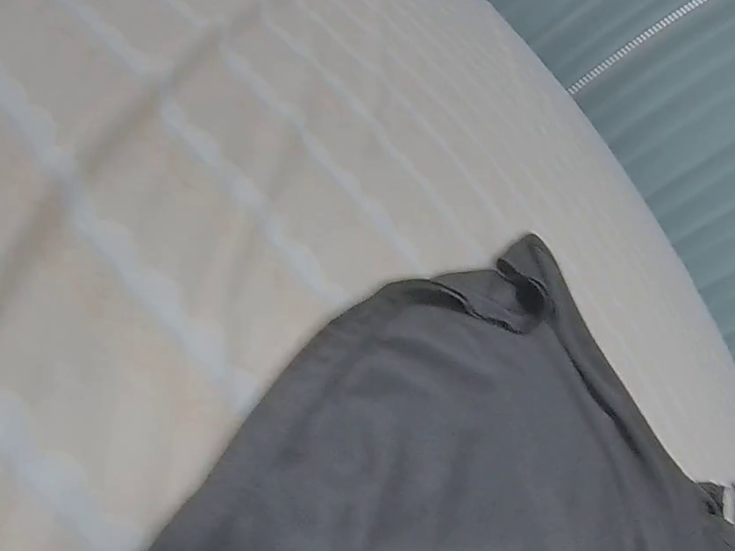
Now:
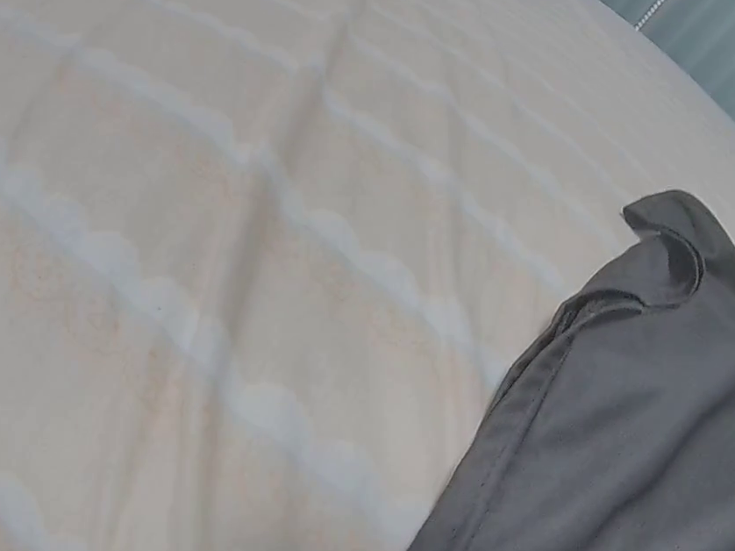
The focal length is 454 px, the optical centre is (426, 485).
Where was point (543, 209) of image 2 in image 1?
[361, 241]
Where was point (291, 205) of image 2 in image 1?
[81, 215]
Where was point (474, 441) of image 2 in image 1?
[200, 466]
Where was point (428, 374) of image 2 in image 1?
[170, 394]
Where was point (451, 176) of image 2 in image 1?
[265, 199]
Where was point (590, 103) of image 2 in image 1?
[468, 146]
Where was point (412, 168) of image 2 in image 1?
[224, 187]
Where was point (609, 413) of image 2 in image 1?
[369, 451]
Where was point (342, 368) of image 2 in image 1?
[80, 381]
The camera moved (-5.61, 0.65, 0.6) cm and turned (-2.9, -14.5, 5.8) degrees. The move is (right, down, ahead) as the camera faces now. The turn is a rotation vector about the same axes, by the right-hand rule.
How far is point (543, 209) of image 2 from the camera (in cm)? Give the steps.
Match in image 1: (361, 241)
Lens distortion: too large to triangulate
Estimated depth ≈ 22.4 cm
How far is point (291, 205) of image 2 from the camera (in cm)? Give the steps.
Match in image 1: (81, 215)
Lens distortion: too large to triangulate
Estimated depth ≈ 15.4 cm
